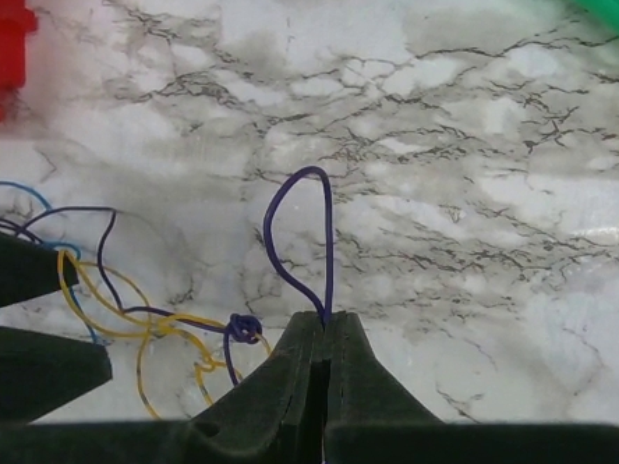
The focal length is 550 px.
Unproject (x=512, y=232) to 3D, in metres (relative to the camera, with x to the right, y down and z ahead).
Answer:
(0.087, 0.000, 0.228)

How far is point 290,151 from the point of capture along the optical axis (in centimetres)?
25.9

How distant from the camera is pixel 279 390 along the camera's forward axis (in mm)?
90

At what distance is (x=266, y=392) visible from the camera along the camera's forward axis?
8.9 centimetres

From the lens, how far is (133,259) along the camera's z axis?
283 millimetres

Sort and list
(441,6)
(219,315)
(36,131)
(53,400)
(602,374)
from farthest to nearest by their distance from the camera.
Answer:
(36,131), (219,315), (441,6), (602,374), (53,400)

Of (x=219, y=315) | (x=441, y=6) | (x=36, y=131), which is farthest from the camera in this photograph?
(x=36, y=131)

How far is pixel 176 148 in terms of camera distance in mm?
277

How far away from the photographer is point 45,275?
0.690ft

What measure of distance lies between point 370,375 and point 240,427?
0.095 ft

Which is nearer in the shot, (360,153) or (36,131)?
(360,153)

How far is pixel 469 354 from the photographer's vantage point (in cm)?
23.2

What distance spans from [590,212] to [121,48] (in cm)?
23.8

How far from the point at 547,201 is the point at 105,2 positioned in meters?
0.239

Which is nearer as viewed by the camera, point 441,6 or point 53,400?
point 53,400

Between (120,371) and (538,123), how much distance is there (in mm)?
233

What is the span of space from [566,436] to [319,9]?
0.832 feet

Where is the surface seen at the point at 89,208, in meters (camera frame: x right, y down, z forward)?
(-0.113, -0.012, 0.291)

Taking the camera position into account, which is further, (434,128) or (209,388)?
(209,388)

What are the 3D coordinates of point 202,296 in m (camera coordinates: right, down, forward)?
(-0.052, 0.031, 0.271)

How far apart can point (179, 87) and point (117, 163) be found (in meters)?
0.050

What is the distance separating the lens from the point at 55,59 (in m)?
0.299

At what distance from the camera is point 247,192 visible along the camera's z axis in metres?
0.265
